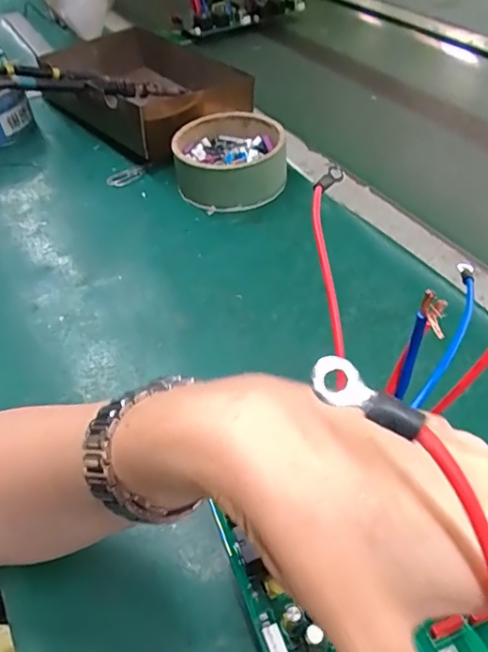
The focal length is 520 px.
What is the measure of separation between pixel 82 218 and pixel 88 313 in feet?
0.508

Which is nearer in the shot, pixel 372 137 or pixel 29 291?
pixel 29 291

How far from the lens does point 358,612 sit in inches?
5.65

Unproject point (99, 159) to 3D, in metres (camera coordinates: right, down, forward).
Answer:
(-0.184, -0.212, 0.663)

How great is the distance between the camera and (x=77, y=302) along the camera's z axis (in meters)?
0.467

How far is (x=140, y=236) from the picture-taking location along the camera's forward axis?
53.8cm

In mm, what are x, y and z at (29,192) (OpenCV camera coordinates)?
(-249, -156, 607)

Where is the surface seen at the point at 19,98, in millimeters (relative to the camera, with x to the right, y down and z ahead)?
(-289, -293, 669)

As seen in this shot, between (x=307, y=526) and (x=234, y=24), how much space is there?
3.346ft

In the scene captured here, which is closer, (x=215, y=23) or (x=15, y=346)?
(x=15, y=346)

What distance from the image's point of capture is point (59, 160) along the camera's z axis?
674 mm

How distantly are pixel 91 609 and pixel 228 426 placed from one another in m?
0.207

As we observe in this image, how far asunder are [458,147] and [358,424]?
638 mm

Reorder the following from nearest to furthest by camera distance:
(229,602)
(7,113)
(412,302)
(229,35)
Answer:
(229,602) → (412,302) → (7,113) → (229,35)

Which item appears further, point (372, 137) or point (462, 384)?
point (372, 137)

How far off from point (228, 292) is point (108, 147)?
0.325 metres

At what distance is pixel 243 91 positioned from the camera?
2.146ft

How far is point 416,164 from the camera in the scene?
717mm

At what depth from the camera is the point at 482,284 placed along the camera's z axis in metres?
0.452

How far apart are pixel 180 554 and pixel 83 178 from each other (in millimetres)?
477

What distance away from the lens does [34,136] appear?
69.8 centimetres

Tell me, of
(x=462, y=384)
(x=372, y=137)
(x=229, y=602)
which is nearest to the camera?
(x=462, y=384)

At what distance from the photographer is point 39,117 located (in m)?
0.726
